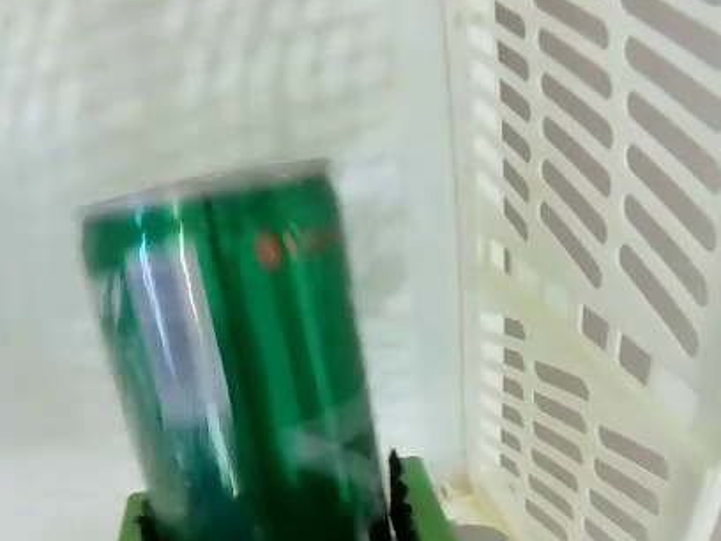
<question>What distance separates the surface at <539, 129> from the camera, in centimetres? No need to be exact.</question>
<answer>17 centimetres.</answer>
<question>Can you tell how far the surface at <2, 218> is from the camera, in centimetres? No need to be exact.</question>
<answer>18 centimetres.</answer>
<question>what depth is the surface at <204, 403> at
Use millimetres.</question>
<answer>103 millimetres.</answer>
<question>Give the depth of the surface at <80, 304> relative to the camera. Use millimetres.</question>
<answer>200 millimetres.</answer>
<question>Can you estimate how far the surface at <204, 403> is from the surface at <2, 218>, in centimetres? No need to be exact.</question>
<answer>13 centimetres.</answer>
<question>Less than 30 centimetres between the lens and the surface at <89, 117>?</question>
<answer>Yep.</answer>
